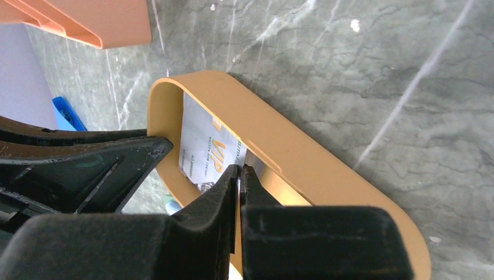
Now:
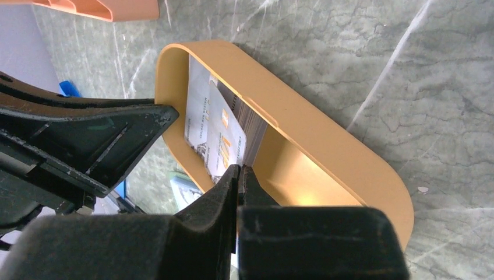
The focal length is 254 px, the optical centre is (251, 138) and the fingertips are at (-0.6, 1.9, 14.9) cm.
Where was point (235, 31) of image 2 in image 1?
[230, 61]
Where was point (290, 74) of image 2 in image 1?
[291, 110]
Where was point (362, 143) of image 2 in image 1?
[370, 184]
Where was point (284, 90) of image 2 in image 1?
[284, 128]
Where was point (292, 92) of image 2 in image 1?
[294, 128]
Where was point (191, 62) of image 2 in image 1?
[185, 95]
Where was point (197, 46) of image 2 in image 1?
[191, 81]
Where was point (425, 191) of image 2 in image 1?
[438, 241]
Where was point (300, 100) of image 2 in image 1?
[302, 136]
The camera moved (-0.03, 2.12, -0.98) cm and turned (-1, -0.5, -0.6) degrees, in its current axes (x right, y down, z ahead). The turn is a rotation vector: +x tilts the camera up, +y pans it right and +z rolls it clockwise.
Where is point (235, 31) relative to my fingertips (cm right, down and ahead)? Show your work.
In image 1: (230, 61)
Lens distortion: small
Without the rotation = (230, 61) rotated by (1, 0.5, 0.6) degrees = (233, 56)
Shift in y = 56 - 31 = 25 px
Pixels from centre = 56 - 138 = -82 px
Depth = (focal length × move down - pixels from centre × move ahead) / shift = (254 × 2.12 - (-82) × (-0.98)) / 25 = (538.48 - 80.36) / 25 = 458.12 / 25 = 18.3 cm
Right of the camera = (x - centre x) × depth / focal length = (235 - 251) × 18.3 / 254 = -1.2 cm
Down from the camera = (y - centre y) × depth / focal length = (31 - 138) × 18.3 / 254 = -7.7 cm
From the fingertips = (right, down, depth) - fingertips = (-1.2, -7.7, 18.3) - (-0.6, 1.9, 14.9) = (-0.6, -9.6, 3.4) cm
If I closed now, would that point be between the fingertips? no
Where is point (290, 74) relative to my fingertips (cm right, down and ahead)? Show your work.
In image 1: (291, 110)
Lens distortion: small
Without the rotation = (291, 110) rotated by (1, 0.5, 0.6) degrees = (294, 106)
Shift in y = 106 - 74 = 32 px
Pixels from centre = 106 - 138 = -32 px
Depth = (focal length × move down - pixels from centre × move ahead) / shift = (254 × 2.12 - (-32) × (-0.98)) / 32 = (538.48 - 31.36) / 32 = 507.12 / 32 = 15.8 cm
Right of the camera = (x - centre x) × depth / focal length = (290 - 251) × 15.8 / 254 = 2.4 cm
Down from the camera = (y - centre y) × depth / focal length = (74 - 138) × 15.8 / 254 = -4.0 cm
From the fingertips = (right, down, depth) - fingertips = (2.4, -4.0, 15.8) - (-0.6, 1.9, 14.9) = (3.0, -5.9, 0.9) cm
If I closed now, would that point be between the fingertips? no
